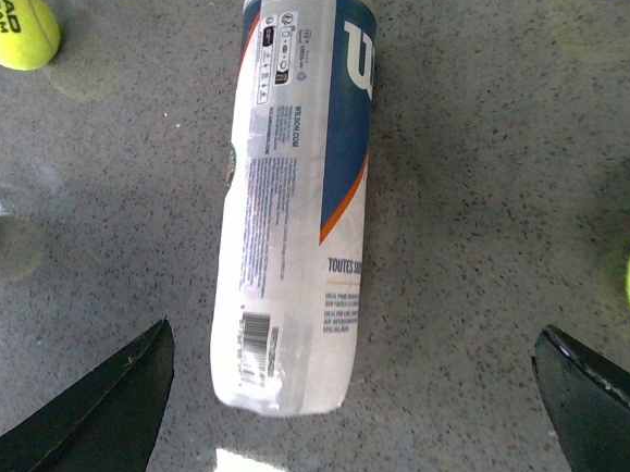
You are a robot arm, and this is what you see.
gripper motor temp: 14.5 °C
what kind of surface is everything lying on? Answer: Dark, speckled asphalt-like ground
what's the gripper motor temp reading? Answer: 14.5 °C
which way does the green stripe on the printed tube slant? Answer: The stripe is orange, not green; it slants up to the right.
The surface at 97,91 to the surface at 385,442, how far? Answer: Straight line: 352 mm.
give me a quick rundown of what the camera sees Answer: A white and navy printed tube with an orange stripe lies on rough dark ground between two black gripper fingers. A yellow-green ball is partly visible at the top left, and another yellow-green round edge shows at the right. A bit of something white is at the bottom edge.
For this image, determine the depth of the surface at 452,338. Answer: About 229 mm.
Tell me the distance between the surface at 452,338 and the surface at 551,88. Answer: Approximately 141 mm.
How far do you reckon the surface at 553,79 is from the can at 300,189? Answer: 148 mm or so.
